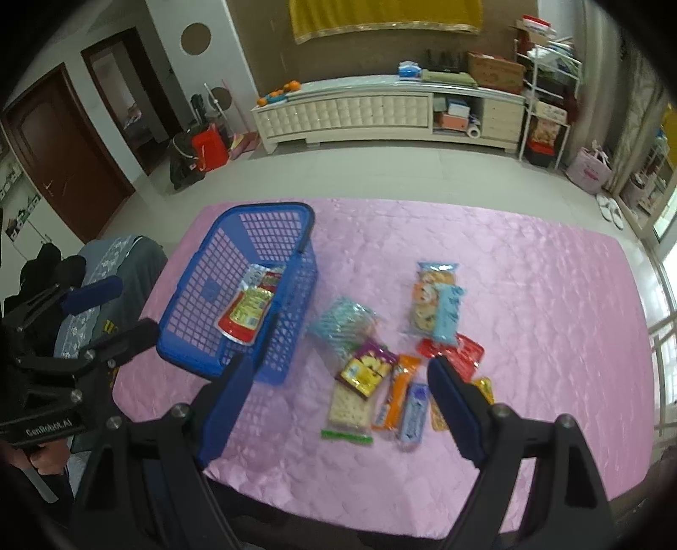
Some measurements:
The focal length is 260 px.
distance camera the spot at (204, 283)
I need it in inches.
It's about 14.3 in away.

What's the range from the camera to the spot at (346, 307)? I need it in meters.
Maybe 0.346 m.

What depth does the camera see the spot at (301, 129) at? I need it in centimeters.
Looks like 142.3 cm.

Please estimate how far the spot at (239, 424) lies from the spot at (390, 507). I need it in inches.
Best guess: 9.1 in.

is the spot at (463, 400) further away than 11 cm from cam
No

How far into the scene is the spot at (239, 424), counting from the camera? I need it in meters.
That's 0.308 m.

